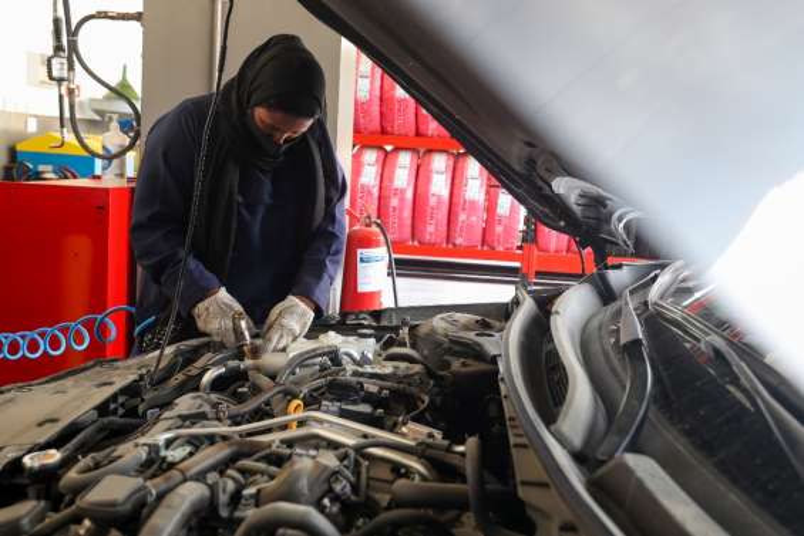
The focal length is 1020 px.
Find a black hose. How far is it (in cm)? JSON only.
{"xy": [440, 494], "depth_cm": 185.1}
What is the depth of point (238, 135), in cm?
283.7
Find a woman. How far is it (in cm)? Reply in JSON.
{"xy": [242, 204], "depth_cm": 293.5}
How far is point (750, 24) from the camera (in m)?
2.307
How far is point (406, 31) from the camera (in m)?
2.313
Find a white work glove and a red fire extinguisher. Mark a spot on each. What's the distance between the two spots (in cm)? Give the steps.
White work glove: at (219, 317), depth ≈ 274.1 cm
Red fire extinguisher: at (365, 268), depth ≈ 367.1 cm
Gap in the image plane ≈ 37.9 cm
Depth gap = 367.1 - 274.1 = 93.0 cm
Straight-line distance = √(gap in the image plane² + depth gap²) = √(37.9² + 93.0²) = 100.4 cm
